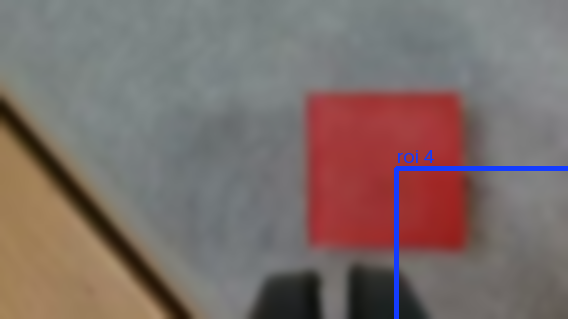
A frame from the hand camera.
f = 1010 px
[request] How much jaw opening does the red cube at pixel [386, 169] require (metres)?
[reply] 0.039
